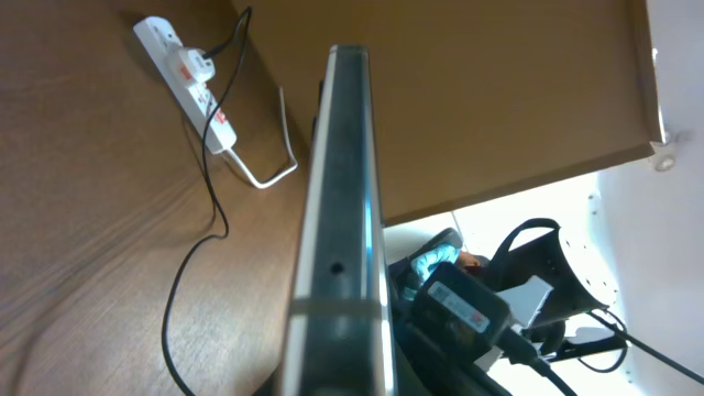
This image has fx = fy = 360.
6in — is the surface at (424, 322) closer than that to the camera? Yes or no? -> No
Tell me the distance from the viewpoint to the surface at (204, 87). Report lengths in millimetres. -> 549
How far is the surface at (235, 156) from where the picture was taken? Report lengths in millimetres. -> 594
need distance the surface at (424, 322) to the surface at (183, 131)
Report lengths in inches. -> 17.8
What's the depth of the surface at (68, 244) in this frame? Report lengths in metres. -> 0.316
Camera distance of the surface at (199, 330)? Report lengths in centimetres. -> 42.0
